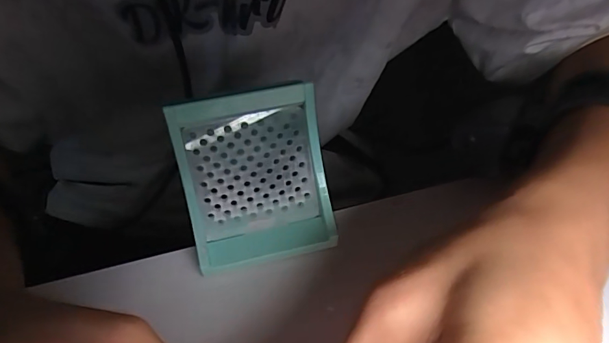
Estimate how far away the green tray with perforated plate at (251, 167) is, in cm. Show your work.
Edges: (237, 93), (269, 259)
Actual size ≈ 9.0 cm
Apparent size = √((269 − 237)² + (259 − 93)²) = 169 px
Focal length ≈ 440 px
Depth = focal length × actual size ÷ apparent size = 440 × 9.0 ÷ 169 = 23.4 cm
